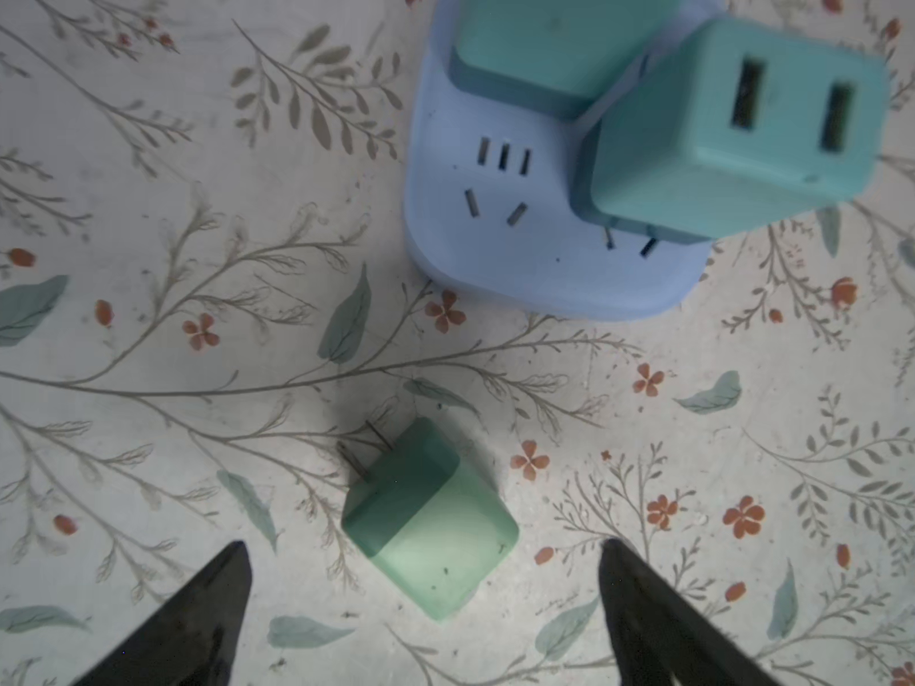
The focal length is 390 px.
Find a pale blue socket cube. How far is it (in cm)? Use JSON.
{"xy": [741, 139], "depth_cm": 7.0}
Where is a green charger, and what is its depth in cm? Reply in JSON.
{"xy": [429, 522], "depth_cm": 12.0}
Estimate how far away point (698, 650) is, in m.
0.06
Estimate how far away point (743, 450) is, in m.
0.15
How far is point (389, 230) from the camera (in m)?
0.14
